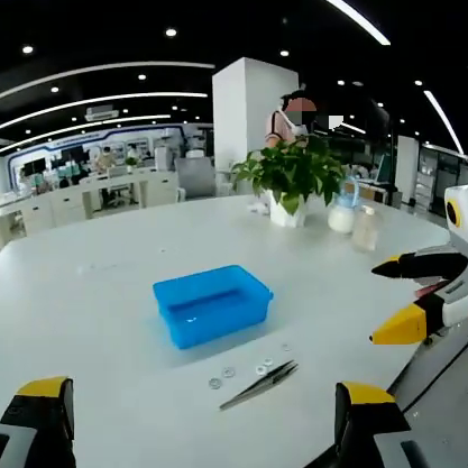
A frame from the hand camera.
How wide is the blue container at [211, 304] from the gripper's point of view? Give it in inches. It measures about 7.0 inches.
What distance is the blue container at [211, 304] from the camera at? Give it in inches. Roughly 17.0 inches from the viewpoint.
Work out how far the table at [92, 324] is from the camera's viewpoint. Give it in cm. The depth is 39.0 centimeters.
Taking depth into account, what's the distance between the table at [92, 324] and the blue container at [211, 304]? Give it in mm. Around 225 millimeters.
